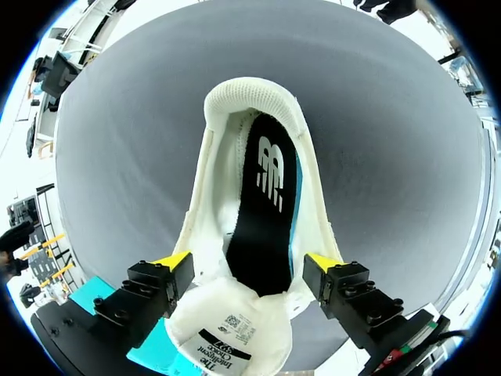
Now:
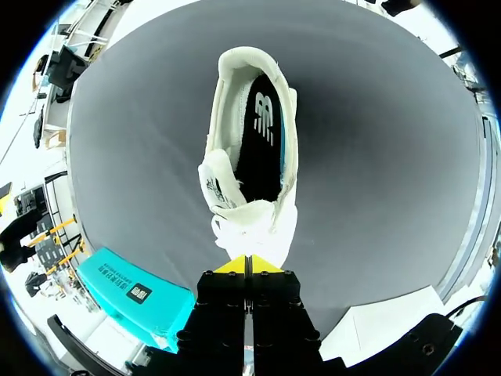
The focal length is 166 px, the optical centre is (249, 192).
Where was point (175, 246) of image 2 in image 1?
hidden
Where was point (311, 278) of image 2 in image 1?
[312, 318]
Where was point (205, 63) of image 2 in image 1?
[195, 82]
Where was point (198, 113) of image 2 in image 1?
[186, 148]
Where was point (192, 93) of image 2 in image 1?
[179, 121]
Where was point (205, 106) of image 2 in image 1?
[195, 140]
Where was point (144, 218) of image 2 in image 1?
[133, 255]
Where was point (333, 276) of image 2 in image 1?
hidden
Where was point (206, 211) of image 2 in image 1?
hidden
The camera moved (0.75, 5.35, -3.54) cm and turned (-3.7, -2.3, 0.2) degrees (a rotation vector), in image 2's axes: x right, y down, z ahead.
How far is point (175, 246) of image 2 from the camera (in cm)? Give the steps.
Same point in image 1: hidden, so can't triangulate
Estimated depth ~ 30.2 cm
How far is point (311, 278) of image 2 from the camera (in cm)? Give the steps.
Same point in image 1: (312, 318)
Lens distortion: too large to triangulate
Estimated depth ~ 26.4 cm
